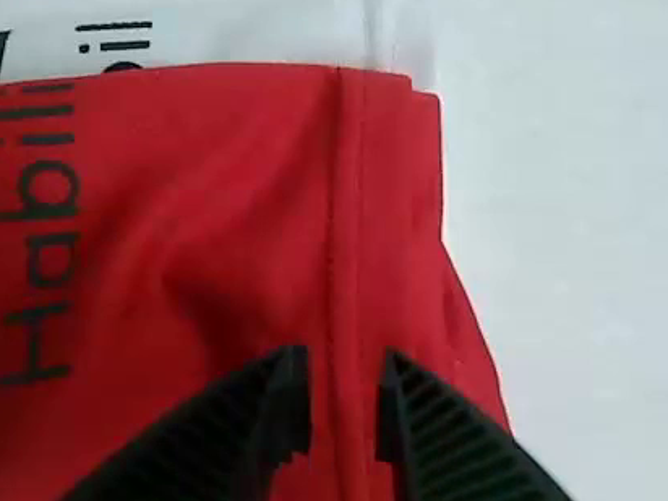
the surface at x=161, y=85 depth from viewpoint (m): 0.160
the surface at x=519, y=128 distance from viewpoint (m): 0.209
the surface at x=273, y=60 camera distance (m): 0.174
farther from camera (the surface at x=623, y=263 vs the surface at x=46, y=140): surface at x=623, y=263
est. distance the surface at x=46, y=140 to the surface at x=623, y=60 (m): 0.158
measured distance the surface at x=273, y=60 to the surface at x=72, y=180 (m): 0.054
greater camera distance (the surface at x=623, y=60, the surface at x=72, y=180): surface at x=623, y=60
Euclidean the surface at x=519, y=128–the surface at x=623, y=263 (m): 0.050
